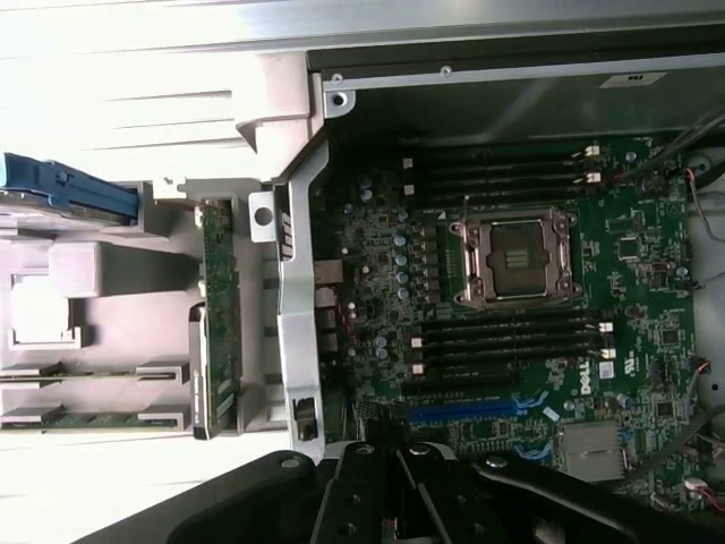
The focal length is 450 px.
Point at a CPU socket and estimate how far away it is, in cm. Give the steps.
Position in the image: (517, 260)
Opposite edges: (464, 263), (570, 255)
Size in the image = √((570 − 464)² + (263 − 255)²) = 106 px
True size ≈ 8.5 cm
Distance from the camera = focal length × true size / size in the image = 450 × 8.5 / 106 = 36.1 cm
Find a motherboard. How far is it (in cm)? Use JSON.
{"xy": [504, 286], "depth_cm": 35.2}
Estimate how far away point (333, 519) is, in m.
0.077
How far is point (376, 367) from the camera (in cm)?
35.6
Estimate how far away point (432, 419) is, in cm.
35.3
